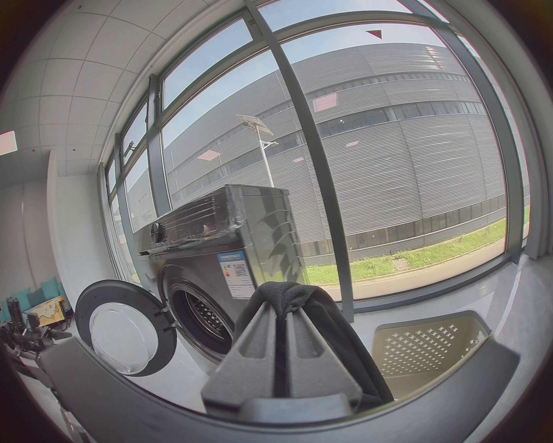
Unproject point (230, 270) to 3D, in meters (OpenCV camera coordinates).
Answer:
(-0.097, 0.102, 0.293)

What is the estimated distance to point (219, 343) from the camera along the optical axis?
475mm

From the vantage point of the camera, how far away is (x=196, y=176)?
116.2cm

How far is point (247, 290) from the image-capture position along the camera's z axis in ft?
0.947

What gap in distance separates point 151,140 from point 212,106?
842mm

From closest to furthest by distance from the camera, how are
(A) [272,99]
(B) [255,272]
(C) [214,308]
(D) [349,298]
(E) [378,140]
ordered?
(B) [255,272], (C) [214,308], (E) [378,140], (D) [349,298], (A) [272,99]

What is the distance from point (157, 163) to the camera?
4.135 ft

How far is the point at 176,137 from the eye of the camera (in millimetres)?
1230

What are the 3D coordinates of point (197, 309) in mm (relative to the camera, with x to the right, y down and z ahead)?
(-355, 391, 559)

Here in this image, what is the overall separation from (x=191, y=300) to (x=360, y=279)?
941 millimetres

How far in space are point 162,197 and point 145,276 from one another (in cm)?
107.5

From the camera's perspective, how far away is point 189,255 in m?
0.333

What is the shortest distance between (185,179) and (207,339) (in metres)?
1.287

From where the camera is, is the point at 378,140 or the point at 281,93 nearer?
the point at 378,140

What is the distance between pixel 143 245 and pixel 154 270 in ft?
0.345

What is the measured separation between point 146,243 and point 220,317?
1.176ft

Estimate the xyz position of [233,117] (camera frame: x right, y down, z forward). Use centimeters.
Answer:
(-33.1, -77.9, 96.1)

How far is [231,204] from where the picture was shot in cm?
27.0

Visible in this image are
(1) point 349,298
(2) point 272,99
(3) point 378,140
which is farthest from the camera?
(2) point 272,99

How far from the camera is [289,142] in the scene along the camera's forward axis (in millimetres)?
840

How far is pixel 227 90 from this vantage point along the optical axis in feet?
3.122

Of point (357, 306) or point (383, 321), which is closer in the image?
point (383, 321)
